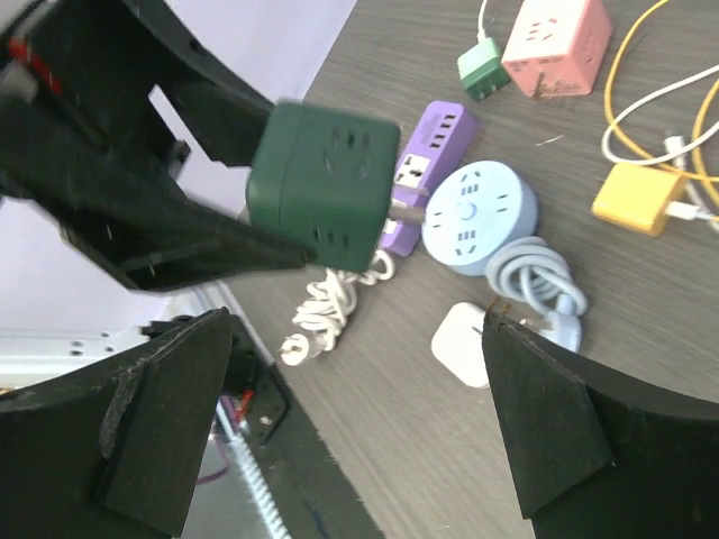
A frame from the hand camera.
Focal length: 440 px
Query: Is the gripper located right or left of the purple power strip in the camera view?
Result: Left
Query: If the robot picked up the dark green adapter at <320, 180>, which horizontal direction would it need to carry it to reach the purple power strip?
Result: Right
Query: As the frame is displayed, does the dark green adapter sit down or up from the pink cube at <557, 44>?
Result: Down
Query: Does the purple power strip have to move farther from or closer to the camera to get to the dark green adapter?
Result: Closer
Query: To get to the pink cube at <557, 44>, must the dark green adapter move right or left in the picture?
Result: Right
